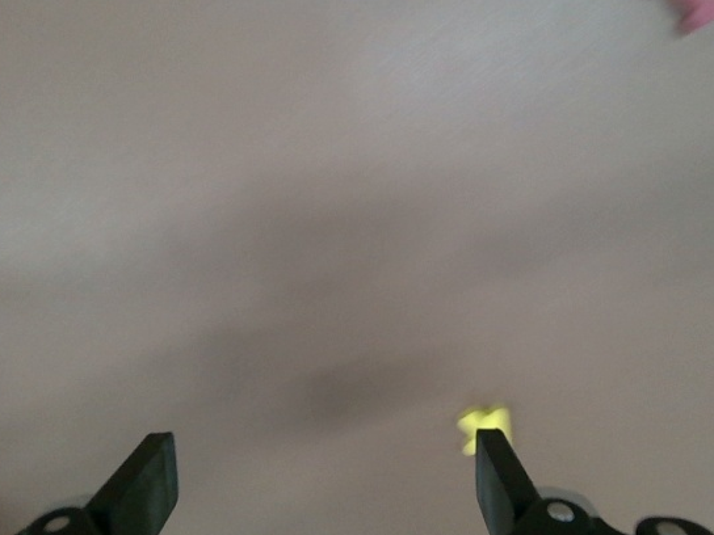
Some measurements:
Measured point to point, the surface at x=126, y=127 and the surface at x=192, y=42 are 5.6 cm apart.
The photo places the surface at x=126, y=127 at a depth of 26.3 cm.
The surface at x=507, y=424 and the surface at x=96, y=297 sit about 24.5 cm from each other.
Between the surface at x=507, y=424 and the surface at x=192, y=42, the one lying at greater depth is the surface at x=507, y=424.
The real-world distance between the surface at x=63, y=529 and the surface at x=125, y=362 is approximately 21.0 cm.
Seen from the camera, the surface at x=96, y=297 lies at a depth of 28.9 cm.
In this image, the depth of the surface at x=353, y=257 is roughly 27.2 cm.
The surface at x=125, y=362 lies at roughly 29.8 cm from the camera.
